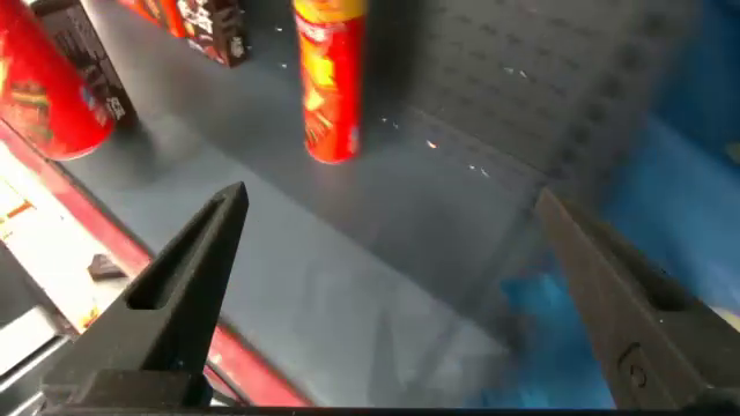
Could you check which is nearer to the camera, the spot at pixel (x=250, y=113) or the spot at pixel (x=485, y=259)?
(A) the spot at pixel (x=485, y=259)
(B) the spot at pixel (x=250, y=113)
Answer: (A)
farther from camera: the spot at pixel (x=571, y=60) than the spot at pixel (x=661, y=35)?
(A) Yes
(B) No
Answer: (A)
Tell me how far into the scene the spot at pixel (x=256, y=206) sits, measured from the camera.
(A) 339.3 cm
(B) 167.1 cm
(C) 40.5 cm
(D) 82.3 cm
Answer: (C)
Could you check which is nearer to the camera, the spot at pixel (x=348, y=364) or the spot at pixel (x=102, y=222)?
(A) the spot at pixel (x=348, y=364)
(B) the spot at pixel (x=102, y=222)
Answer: (A)
